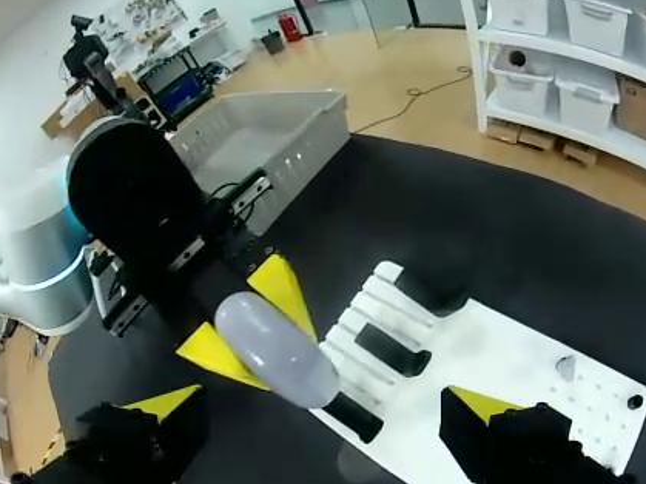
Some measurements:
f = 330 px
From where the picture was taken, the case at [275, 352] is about 4.1 inches away.
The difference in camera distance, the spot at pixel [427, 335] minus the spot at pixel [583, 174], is -34.9 inches.
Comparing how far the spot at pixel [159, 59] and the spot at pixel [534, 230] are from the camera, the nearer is the spot at pixel [534, 230].
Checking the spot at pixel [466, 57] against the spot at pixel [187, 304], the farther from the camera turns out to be the spot at pixel [466, 57].
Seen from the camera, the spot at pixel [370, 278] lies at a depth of 12.3 inches.
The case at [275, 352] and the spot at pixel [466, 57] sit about 110.7 inches from each other.
